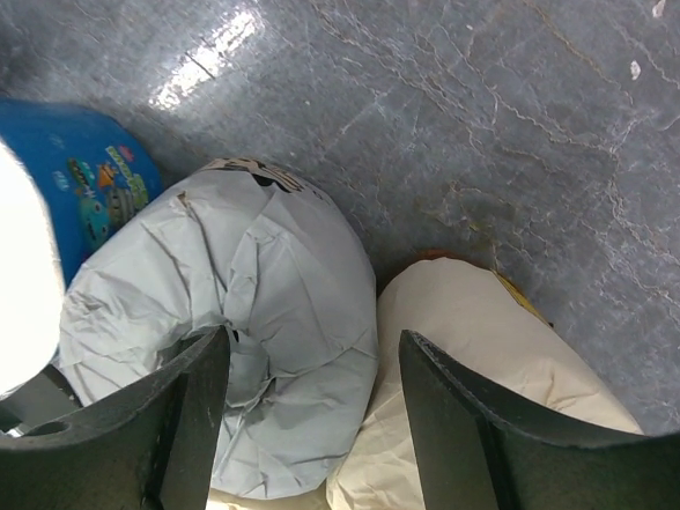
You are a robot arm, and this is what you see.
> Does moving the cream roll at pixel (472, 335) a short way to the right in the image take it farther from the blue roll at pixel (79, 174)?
yes
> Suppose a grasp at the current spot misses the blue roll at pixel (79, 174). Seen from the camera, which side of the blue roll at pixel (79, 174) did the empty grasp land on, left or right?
right
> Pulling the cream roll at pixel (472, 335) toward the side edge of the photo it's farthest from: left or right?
left
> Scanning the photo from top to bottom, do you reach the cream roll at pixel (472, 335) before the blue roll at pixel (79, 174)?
no
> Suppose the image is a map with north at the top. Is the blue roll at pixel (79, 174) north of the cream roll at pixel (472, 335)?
yes
